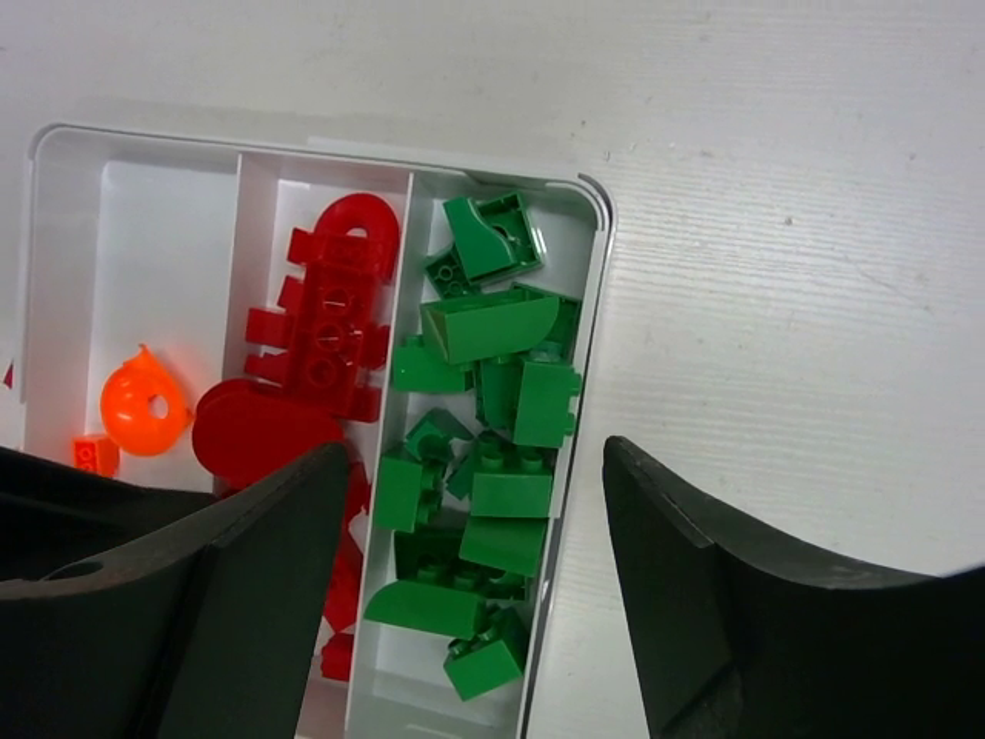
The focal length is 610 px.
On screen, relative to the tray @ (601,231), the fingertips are lower.
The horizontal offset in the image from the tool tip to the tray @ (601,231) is 5 centimeters to the right.
